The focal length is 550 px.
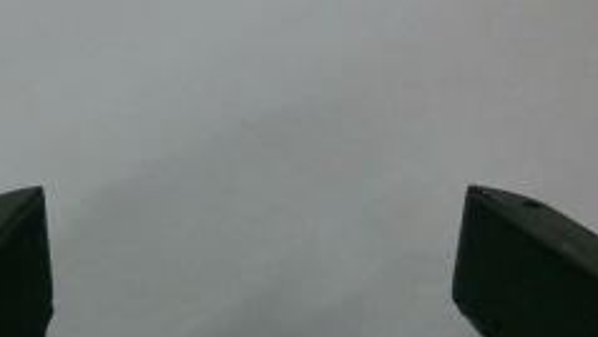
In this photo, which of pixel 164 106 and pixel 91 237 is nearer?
pixel 91 237

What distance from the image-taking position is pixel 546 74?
17.5cm

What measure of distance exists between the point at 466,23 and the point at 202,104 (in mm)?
89

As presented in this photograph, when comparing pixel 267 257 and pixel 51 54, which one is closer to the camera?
pixel 267 257

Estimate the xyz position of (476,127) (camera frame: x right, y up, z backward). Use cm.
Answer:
(4.9, 1.2, -16.5)

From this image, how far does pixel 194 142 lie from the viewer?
16.4cm

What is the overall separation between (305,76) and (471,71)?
0.050 metres

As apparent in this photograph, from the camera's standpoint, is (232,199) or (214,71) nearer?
(232,199)

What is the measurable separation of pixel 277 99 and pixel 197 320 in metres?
0.073

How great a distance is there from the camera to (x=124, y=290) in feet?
0.457

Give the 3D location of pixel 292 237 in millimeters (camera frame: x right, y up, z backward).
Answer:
(-2, -19, -147)

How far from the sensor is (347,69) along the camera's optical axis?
0.177 metres

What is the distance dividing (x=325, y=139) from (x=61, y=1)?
11.8cm

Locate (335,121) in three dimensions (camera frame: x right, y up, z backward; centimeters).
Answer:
(1.0, 1.4, -16.7)

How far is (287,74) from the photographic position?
0.177m

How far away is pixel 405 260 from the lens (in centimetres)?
14.4

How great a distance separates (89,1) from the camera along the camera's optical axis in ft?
0.650

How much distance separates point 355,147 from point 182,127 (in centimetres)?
5.3

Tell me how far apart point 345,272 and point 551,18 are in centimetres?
10.9

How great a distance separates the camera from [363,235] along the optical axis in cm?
14.8

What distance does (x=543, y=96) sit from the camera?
170 millimetres
